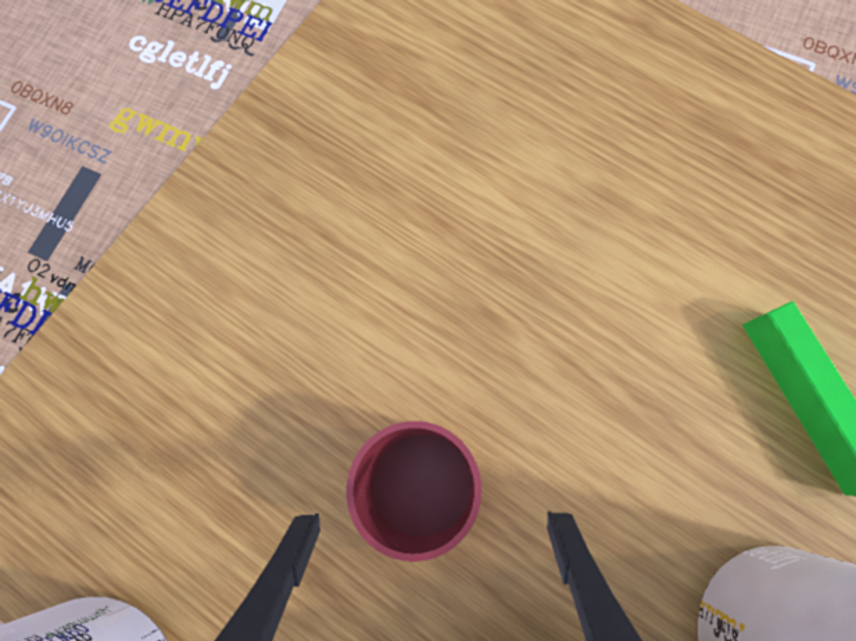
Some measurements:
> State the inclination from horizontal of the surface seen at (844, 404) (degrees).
0 deg
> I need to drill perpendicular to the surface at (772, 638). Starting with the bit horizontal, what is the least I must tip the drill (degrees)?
0 deg
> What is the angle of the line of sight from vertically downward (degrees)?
14 deg
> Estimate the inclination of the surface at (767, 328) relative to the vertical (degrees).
1 deg
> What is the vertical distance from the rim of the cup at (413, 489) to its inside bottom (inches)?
1.7in
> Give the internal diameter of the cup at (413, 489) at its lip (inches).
1.6in
